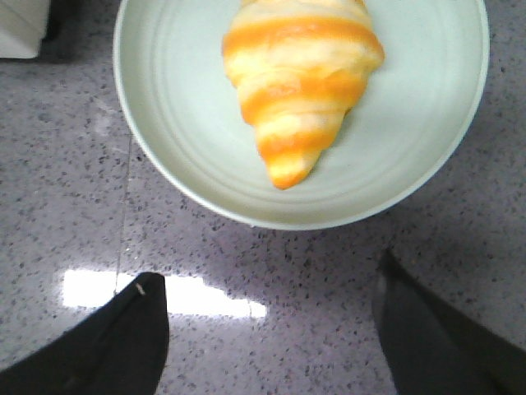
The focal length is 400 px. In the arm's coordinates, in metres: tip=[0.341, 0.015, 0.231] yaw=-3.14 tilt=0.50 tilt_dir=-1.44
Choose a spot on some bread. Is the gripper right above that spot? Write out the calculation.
Bread: at (300, 58)
Going straight down, the gripper lands at: (283, 271)
Offset right in the picture ~ 0.013 m
Offset up in the picture ~ 0.102 m
Picture right, in the arm's axes = (cos(yaw), sin(yaw)) = (cos(-3.14), sin(-3.14)) = (-1.000, -0.002)
Picture up, in the arm's axes = (-sin(yaw), cos(yaw)) = (0.002, -1.000)
Move = offset right * picture right + offset up * picture up = 0.013 * (-1.000, -0.002) + 0.102 * (0.002, -1.000) = (-0.013, -0.102) m
Goal = tip + move = (0.341, 0.015) + (-0.013, -0.102) = (0.328, -0.087) m
Distance to move = sqrt((-0.013)**2 + (-0.102)**2) = 0.103 m
Lined up (within 0.02 m)? 0.103 >= 0.02, so no
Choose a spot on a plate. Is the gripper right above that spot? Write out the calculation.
Plate: at (412, 118)
Going straight down, the gripper lands at: (283, 271)
Offset right in the picture ~ 0.074 m
Offset up in the picture ~ 0.083 m
Picture right, in the arm's axes = (cos(yaw), sin(yaw)) = (cos(-3.14), sin(-3.14)) = (-1.000, -0.002)
Picture up, in the arm's axes = (-sin(yaw), cos(yaw)) = (0.002, -1.000)
Move = offset right * picture right + offset up * picture up = 0.074 * (-1.000, -0.002) + 0.083 * (0.002, -1.000) = (-0.074, -0.083) m
Goal = tip + move = (0.341, 0.015) + (-0.074, -0.083) = (0.267, -0.068) m
Distance to move = sqrt((-0.074)**2 + (-0.083)**2) = 0.111 m
Lined up (within 0.02 m)? 0.111 >= 0.02, so no
